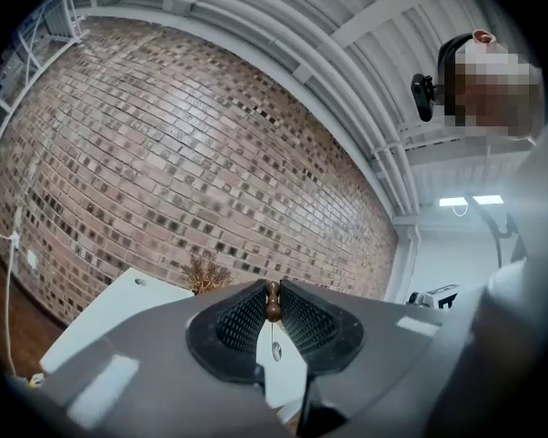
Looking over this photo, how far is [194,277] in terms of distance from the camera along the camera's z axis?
455mm

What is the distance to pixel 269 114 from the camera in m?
0.830

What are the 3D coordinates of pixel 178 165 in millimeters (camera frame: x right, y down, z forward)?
(-478, -266, 576)

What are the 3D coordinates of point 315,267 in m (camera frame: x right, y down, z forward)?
(0.343, 0.399, 1.071)

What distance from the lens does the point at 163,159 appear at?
533 mm

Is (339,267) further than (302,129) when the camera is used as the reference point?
Yes

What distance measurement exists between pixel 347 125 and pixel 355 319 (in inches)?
77.61

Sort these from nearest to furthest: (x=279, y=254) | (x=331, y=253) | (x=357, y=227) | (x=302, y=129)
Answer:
(x=279, y=254)
(x=302, y=129)
(x=331, y=253)
(x=357, y=227)

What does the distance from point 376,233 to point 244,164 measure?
202.6 cm

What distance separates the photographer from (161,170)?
0.534 metres

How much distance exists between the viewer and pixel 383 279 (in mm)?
2123

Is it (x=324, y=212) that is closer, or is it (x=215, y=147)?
(x=215, y=147)

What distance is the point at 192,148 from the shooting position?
0.604 metres

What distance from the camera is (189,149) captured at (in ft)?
1.959

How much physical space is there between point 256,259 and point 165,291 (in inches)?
20.09

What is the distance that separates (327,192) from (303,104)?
82.5cm

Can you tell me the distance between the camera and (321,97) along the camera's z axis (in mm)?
1105

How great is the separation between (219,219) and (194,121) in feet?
1.884

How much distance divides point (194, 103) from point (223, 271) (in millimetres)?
988

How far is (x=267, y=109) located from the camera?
82.2 centimetres

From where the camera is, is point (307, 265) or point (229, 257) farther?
point (307, 265)

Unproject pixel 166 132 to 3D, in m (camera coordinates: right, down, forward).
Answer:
(-0.557, -0.452, 0.526)

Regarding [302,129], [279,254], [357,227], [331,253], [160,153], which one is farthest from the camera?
[357,227]
